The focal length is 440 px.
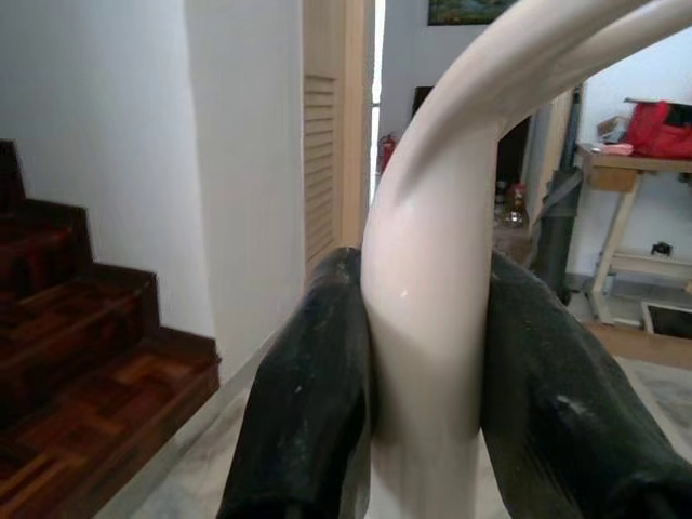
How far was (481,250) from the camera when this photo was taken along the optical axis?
67 millimetres

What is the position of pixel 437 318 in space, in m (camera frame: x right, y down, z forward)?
(0.014, 0.010, 0.066)

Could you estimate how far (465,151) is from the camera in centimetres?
6.1

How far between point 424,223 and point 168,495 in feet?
3.674

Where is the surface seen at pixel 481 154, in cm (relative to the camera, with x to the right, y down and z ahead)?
(1.9, -1.4, 6.3)

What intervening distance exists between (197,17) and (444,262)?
40.99 inches

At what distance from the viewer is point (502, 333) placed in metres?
0.065

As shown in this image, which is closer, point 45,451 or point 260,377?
point 260,377

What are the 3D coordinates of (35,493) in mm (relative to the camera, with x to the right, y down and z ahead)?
(-579, 444, 800)

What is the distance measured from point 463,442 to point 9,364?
3.539ft

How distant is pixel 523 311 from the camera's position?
6.6 cm

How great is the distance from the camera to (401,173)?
0.063 m

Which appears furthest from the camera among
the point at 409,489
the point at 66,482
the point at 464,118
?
the point at 66,482

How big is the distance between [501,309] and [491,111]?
30mm

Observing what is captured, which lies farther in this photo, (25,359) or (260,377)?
(25,359)

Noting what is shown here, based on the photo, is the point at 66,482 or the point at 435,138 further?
the point at 66,482

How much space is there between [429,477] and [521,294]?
0.120 feet

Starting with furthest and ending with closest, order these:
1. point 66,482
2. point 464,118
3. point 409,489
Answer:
point 66,482 → point 409,489 → point 464,118

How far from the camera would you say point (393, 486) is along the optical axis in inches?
3.13

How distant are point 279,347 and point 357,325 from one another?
0.012 metres

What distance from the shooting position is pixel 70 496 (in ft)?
2.633

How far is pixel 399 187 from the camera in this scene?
64 mm

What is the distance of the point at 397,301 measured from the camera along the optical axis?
6.6 cm
